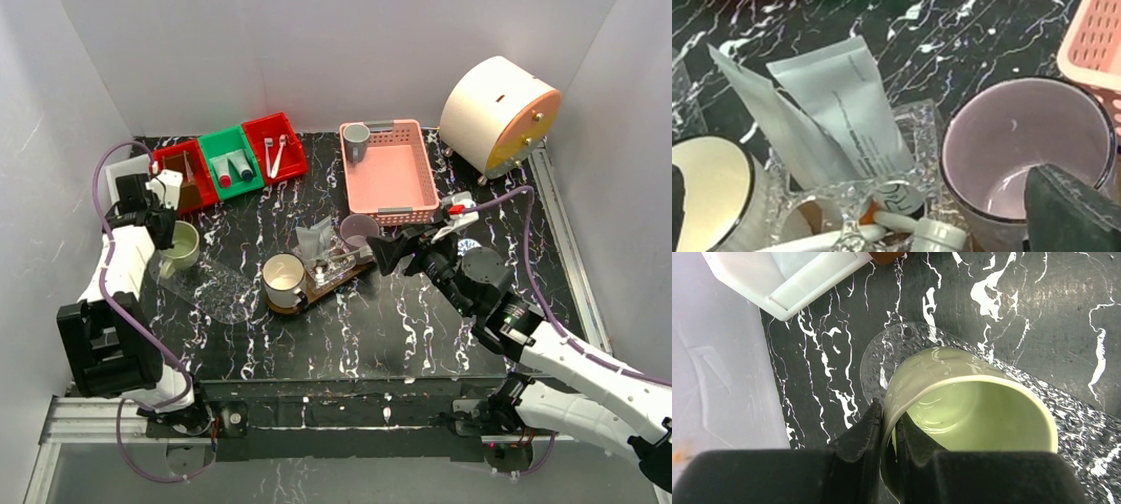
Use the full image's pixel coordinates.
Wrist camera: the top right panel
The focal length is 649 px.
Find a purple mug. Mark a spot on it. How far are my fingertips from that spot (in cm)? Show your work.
Where the fingertips would meet: pixel (851, 178), depth ≈ 14.9 cm
Purple mug: pixel (1027, 148), depth ≈ 38.5 cm
Ahead = object depth - fingertip depth = 38.5 - 14.9 = 23.6 cm
Right of the fingertips ≈ 9.3 cm
Down from the fingertips ≈ 1.0 cm
Total distance = sqrt(ahead^2 + right^2 + down^2) = sqrt(23.6^2 + 9.3^2 + 1.0^2) = 25.4 cm
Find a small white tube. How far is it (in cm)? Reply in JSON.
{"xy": [935, 248], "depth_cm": 24.7}
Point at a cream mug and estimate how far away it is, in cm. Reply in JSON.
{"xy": [714, 185], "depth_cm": 36.8}
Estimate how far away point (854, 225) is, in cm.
33.9
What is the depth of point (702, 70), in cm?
62.7
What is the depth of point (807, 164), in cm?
35.3
